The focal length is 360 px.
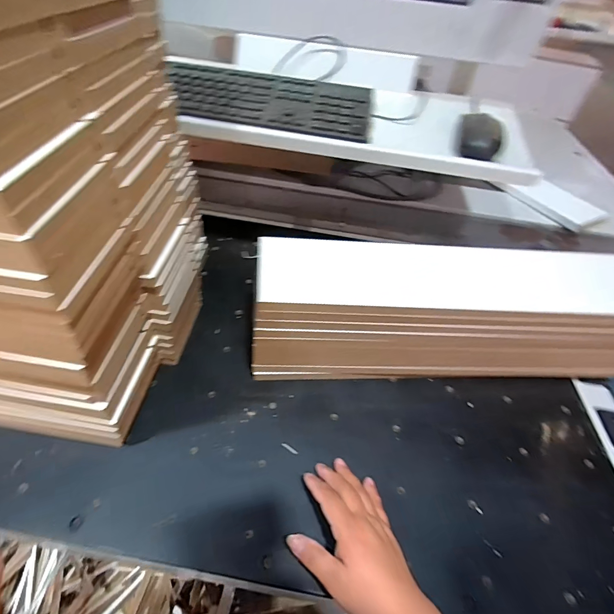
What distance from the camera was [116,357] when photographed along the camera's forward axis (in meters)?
0.372

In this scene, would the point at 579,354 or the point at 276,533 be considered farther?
the point at 579,354

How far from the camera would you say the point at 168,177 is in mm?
394

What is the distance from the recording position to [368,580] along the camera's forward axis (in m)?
0.332

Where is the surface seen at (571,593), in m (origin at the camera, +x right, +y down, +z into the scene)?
(0.267, 0.291, 0.398)

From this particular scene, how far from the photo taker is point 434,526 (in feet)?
1.383

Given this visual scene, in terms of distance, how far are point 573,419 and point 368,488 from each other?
32.0 centimetres

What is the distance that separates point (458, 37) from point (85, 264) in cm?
63.9

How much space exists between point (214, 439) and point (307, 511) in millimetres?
136

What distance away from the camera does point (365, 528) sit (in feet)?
1.186

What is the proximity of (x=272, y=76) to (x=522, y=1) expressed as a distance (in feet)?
1.180

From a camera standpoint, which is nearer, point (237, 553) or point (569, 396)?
point (237, 553)

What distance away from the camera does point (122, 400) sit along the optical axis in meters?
0.398

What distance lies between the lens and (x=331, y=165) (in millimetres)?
637

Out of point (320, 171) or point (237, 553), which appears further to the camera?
point (320, 171)

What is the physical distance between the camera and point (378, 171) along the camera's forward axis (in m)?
0.726

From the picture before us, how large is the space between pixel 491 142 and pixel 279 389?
17.03 inches

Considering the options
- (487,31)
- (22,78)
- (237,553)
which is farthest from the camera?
(487,31)

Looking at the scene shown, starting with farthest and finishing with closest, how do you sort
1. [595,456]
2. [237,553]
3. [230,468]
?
1. [595,456]
2. [230,468]
3. [237,553]

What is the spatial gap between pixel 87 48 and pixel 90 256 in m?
0.151

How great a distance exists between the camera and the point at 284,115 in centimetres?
50.1

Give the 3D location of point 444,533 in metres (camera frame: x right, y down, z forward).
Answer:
(0.149, 0.249, 0.418)

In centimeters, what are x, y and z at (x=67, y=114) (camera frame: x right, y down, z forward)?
(-17.2, -13.8, 24.4)
